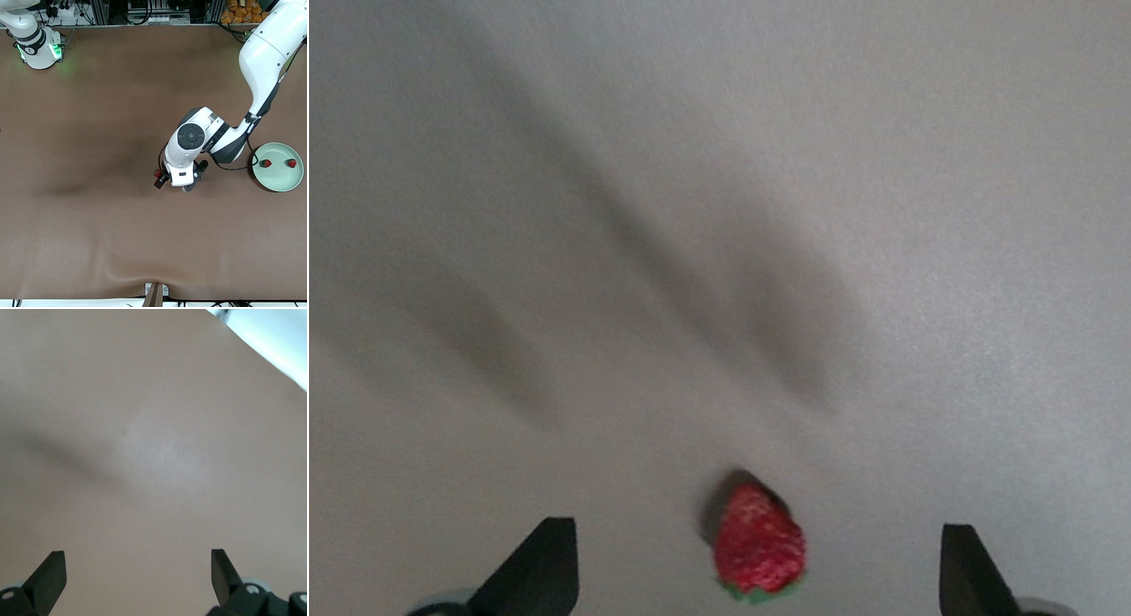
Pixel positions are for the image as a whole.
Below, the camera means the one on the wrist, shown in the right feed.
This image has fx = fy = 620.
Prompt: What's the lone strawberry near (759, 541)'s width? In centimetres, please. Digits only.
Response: 3.0

